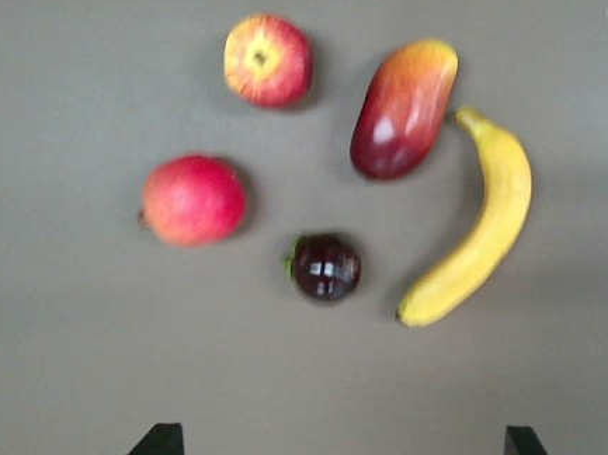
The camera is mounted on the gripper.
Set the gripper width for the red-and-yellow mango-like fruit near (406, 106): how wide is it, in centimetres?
6
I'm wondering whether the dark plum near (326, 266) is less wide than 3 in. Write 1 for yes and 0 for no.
1
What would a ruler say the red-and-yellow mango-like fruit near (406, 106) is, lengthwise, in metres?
0.12
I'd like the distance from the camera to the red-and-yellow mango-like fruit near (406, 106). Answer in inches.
16
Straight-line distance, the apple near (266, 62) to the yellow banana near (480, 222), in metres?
0.21
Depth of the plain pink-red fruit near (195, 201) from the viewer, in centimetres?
42
